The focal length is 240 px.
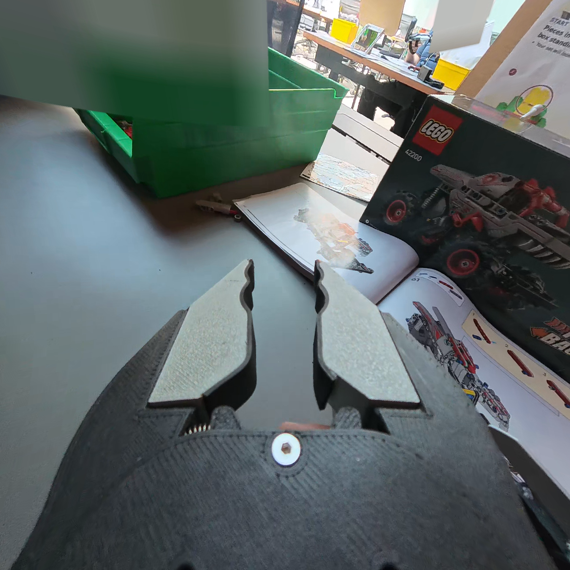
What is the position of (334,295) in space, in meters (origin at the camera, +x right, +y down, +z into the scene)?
(0.021, 0.004, 0.103)

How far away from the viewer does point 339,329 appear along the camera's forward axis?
85 millimetres

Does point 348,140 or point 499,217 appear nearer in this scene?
point 499,217

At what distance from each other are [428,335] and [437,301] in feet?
0.145

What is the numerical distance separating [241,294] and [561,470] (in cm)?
26.6

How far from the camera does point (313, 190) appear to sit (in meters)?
0.342

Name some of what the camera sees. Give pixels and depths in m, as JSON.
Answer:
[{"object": "open instruction booklet", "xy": [308, 228], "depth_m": 0.278}, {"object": "dark set box", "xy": [478, 200], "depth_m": 0.213}, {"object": "sheet", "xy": [342, 175], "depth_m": 0.392}, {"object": "grey table", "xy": [92, 246], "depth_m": 0.208}, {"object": "green bin", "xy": [231, 160], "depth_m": 0.282}]

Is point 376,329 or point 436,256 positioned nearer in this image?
point 376,329

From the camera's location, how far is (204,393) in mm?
64

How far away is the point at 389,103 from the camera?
5.744 ft

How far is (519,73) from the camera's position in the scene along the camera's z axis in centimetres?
26.8

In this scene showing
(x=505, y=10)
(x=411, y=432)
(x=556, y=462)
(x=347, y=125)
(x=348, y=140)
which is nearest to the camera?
(x=411, y=432)

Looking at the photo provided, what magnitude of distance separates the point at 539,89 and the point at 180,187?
1.346ft

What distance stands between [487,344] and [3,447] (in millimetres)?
359

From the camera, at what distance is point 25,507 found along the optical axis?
112 mm

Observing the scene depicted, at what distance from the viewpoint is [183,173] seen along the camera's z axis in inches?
10.07

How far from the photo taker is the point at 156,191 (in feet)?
0.829

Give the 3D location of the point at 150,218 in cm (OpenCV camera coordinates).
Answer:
(-13.7, -6.8, 24.3)
